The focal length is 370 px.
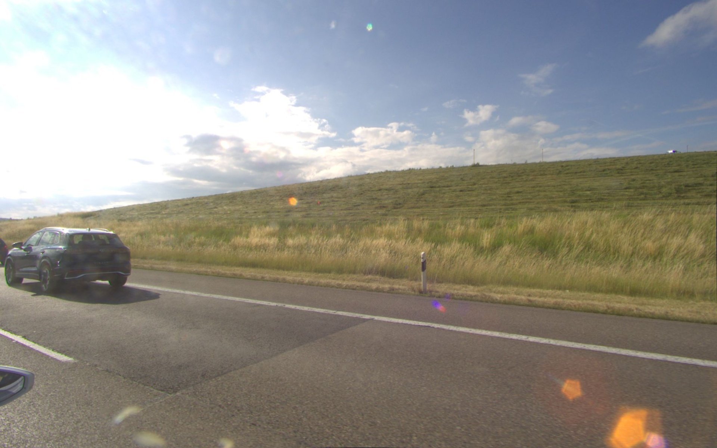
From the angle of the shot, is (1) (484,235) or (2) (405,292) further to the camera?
(1) (484,235)

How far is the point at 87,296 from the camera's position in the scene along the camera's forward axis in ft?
29.3

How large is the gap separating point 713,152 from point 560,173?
25771mm

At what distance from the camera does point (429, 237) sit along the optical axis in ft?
70.9

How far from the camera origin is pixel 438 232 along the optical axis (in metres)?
21.5

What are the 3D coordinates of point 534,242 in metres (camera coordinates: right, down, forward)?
(8.80, 0.57, 18.35)

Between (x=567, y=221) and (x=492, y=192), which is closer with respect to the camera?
(x=567, y=221)

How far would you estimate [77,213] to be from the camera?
240ft

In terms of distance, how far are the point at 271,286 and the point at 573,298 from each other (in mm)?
8060

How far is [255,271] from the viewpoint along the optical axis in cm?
1500

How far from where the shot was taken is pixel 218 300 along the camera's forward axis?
8.43 m

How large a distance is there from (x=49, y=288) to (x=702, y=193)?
39395 millimetres

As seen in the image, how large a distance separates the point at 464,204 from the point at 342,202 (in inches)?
695

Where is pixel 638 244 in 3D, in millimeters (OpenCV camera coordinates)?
(12316, 572, 16167)

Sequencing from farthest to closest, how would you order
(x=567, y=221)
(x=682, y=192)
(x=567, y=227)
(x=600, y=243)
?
(x=682, y=192) → (x=567, y=221) → (x=567, y=227) → (x=600, y=243)

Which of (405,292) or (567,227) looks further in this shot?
(567,227)

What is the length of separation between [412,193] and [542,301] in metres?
39.5

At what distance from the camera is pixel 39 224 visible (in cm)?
5680

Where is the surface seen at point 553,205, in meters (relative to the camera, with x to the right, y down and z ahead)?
(16.20, -2.05, 30.50)

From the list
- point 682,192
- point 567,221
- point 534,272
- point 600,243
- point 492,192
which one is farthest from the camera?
point 492,192

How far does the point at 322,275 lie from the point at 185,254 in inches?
422

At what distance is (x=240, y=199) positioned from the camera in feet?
225

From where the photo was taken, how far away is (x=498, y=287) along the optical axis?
10688 millimetres
